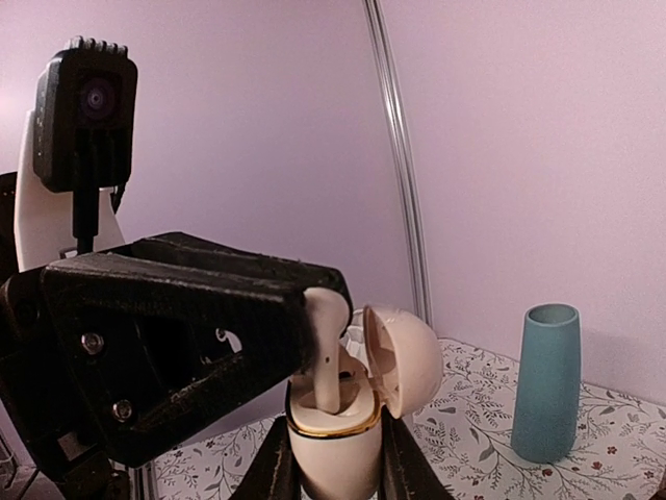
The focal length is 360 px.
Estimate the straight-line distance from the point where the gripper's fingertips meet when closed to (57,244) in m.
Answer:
0.117

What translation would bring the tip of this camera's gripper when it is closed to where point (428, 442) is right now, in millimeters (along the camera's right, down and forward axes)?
(146, 250, 393)

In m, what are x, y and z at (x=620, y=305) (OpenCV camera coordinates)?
(0.463, 0.092, 0.439)

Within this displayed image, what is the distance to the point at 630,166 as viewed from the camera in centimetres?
38.7

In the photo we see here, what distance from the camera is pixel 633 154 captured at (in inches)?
14.88

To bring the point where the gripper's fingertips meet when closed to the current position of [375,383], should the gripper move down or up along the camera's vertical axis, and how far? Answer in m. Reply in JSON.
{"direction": "up", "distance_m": 0.018}

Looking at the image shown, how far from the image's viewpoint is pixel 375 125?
791 millimetres

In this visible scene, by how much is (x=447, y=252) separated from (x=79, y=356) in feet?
2.546

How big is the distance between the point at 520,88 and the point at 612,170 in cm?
21.6

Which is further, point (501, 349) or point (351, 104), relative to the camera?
point (351, 104)

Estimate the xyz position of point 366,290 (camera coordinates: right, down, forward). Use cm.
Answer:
(7.4, 9.5, 80.6)

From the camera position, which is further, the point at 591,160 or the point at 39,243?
the point at 591,160

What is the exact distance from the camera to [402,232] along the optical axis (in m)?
0.846

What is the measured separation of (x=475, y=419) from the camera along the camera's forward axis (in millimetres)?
514

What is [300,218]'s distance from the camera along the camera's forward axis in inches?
28.19

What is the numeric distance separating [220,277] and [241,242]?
1.973 ft

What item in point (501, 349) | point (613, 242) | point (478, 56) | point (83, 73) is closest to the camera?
point (83, 73)

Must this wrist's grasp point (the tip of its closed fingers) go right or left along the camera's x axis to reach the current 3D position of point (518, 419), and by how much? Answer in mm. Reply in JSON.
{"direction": "right", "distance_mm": 249}

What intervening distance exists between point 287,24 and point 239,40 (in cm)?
12.1

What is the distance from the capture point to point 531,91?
505mm

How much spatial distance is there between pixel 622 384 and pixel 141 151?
0.943 m

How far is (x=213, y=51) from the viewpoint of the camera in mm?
599

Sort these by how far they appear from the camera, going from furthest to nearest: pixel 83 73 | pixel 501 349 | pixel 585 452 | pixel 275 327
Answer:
pixel 501 349
pixel 585 452
pixel 83 73
pixel 275 327

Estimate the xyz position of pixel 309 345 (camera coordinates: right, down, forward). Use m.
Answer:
(-0.005, 0.020, 0.070)

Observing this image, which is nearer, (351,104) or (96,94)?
(96,94)

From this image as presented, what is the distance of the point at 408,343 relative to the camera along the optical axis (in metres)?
0.075

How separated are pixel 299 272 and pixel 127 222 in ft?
1.928
